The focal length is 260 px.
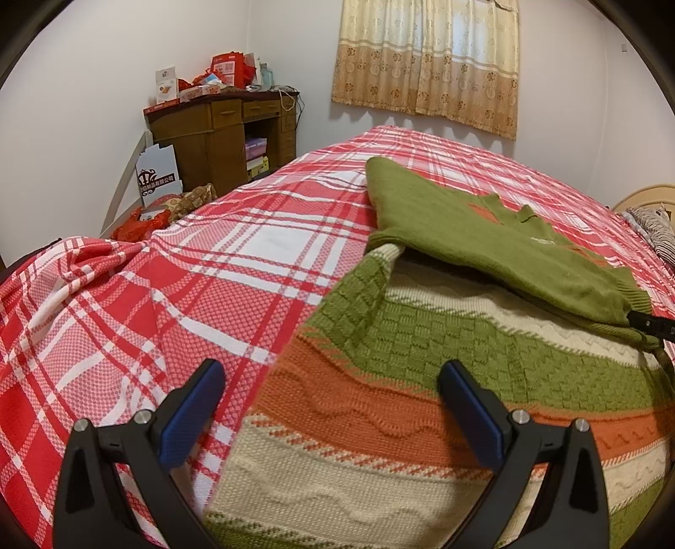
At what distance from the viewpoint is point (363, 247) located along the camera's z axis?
0.166 meters

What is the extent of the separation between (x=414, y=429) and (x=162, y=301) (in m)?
0.140

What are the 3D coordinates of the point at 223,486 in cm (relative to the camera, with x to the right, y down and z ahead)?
(-3.5, 6.7, 6.2)

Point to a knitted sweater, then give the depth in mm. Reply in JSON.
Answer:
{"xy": [380, 380], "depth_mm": 96}

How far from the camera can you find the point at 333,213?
0.201 metres

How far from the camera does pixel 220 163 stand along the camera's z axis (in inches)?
45.00

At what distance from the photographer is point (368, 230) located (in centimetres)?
18.4

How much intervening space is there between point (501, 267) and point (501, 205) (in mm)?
215

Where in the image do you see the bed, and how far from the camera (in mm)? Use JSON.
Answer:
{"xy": [270, 237], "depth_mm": 171}

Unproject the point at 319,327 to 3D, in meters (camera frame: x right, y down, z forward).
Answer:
(-0.004, 0.016, 0.107)

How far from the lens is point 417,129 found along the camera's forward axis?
1548 millimetres

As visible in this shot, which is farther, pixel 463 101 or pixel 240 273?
pixel 463 101

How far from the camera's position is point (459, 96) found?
123.1 cm

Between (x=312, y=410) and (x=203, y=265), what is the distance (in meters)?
0.110

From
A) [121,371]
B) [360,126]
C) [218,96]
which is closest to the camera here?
[121,371]

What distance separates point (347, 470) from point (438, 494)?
0.035m

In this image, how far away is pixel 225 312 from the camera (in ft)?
0.399

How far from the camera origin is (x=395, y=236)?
13.6 centimetres

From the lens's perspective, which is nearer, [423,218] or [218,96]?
[423,218]
